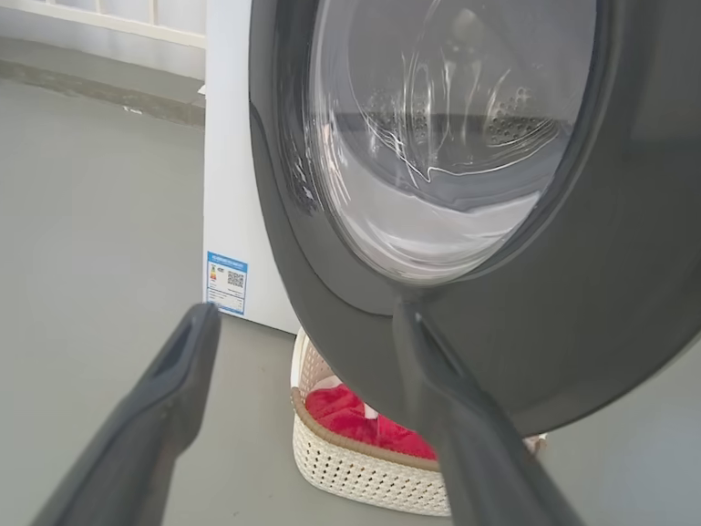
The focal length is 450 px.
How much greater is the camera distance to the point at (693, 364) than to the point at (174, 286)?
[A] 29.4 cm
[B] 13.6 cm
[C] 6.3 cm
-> [B]
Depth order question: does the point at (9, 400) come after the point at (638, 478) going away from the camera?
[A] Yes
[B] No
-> [B]
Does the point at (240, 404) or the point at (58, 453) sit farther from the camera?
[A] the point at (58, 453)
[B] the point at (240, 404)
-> [B]
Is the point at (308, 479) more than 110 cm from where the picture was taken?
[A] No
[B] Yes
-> [A]
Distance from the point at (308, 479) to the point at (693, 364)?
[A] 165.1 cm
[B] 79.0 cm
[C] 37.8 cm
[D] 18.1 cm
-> [B]
